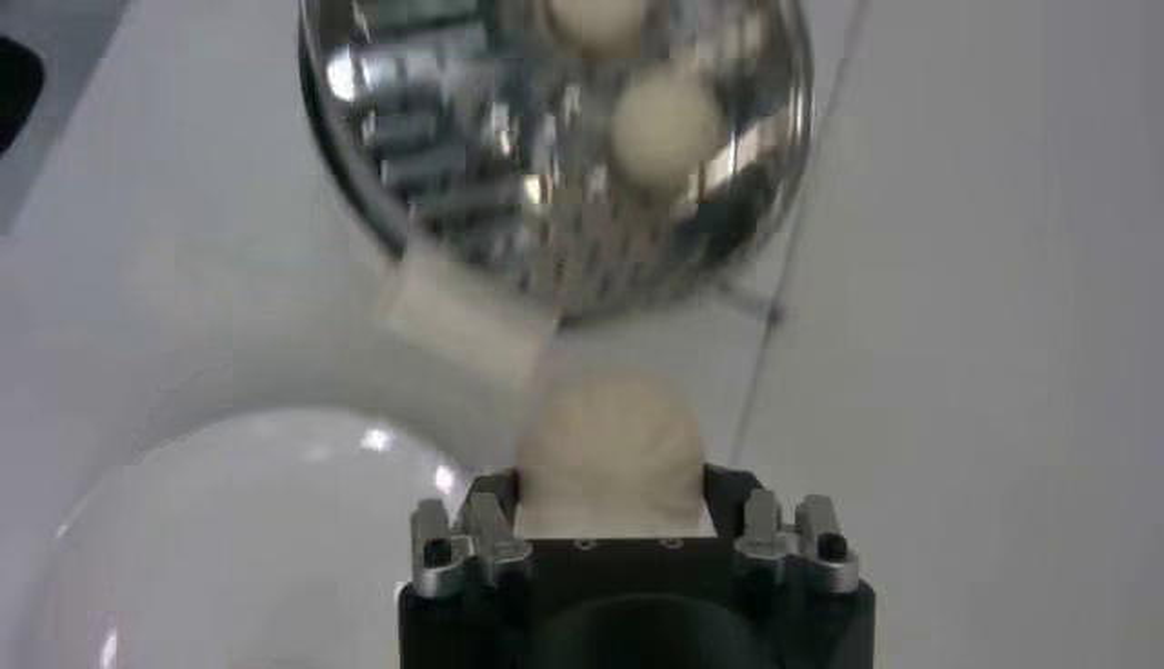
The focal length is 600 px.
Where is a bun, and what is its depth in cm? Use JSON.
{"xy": [664, 124], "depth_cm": 35.7}
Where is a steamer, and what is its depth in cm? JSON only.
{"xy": [419, 175], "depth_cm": 34.3}
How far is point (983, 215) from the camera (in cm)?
73.1
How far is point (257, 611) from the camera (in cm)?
42.7
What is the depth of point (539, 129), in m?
0.371
